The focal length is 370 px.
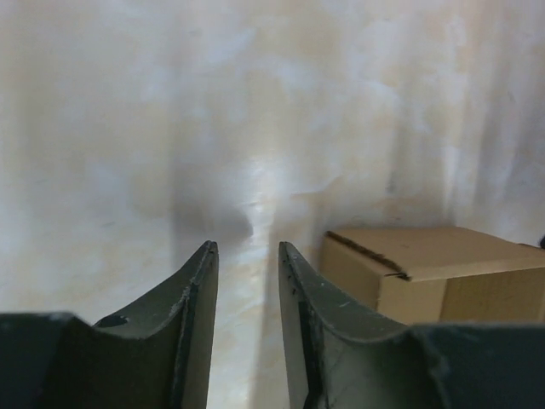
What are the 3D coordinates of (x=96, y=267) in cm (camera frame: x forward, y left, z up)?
(14.1, 7.0, -2.5)

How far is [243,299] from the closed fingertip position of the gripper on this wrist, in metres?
0.033

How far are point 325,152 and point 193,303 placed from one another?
107mm

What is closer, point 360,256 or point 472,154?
point 360,256

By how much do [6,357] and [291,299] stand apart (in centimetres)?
6.8

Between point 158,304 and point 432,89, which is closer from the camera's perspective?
point 158,304

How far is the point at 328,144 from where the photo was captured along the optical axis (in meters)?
0.172

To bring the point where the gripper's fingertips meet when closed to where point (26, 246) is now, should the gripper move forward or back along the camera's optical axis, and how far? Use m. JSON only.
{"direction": "back", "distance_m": 0.020}

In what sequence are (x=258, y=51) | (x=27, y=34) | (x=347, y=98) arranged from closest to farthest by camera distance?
(x=27, y=34) < (x=258, y=51) < (x=347, y=98)

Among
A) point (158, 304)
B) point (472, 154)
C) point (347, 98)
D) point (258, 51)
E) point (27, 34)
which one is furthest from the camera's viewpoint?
point (472, 154)

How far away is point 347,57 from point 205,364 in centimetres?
13.9

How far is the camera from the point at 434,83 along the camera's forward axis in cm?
19.0

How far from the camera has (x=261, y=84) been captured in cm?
15.3

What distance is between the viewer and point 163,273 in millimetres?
152

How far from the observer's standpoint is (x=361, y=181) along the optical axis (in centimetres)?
18.3

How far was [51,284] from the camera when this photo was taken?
0.135m

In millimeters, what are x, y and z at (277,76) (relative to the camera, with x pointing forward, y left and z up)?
(155, -2, 54)

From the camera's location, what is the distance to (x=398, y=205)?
196mm

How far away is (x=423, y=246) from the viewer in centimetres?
17.2

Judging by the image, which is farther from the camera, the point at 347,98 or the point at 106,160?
the point at 347,98

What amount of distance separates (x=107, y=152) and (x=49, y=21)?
0.047 meters

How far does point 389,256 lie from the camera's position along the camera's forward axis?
0.152m

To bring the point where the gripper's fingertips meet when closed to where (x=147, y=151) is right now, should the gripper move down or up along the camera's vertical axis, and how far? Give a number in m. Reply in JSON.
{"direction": "up", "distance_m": 0.040}

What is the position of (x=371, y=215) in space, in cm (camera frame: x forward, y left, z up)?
(19.1, -5.0, -0.5)

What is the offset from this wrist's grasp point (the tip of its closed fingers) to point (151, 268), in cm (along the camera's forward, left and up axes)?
(0.1, 4.0, -0.7)

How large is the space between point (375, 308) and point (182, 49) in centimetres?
12.2

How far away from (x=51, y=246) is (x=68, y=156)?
35mm
